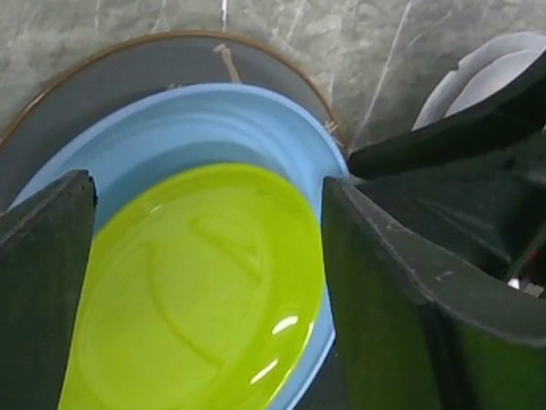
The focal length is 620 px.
> Against the blue plate seen at (176, 130), is the lime green plate seen at (200, 299) down or up in the picture?
Down.
> Relative to the gripper, is the blue plate seen at (176, 130) positioned on the left or the right in this image?
Left.
